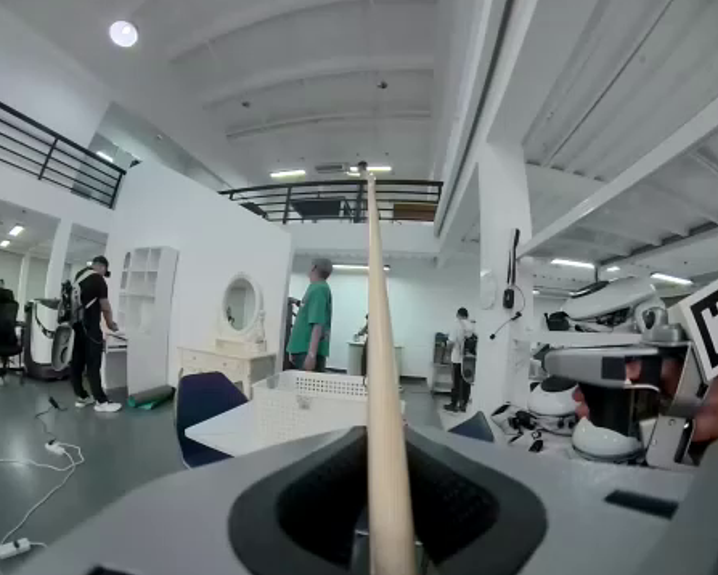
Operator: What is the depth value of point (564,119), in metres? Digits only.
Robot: 1.172
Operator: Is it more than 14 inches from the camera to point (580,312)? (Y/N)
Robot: Y
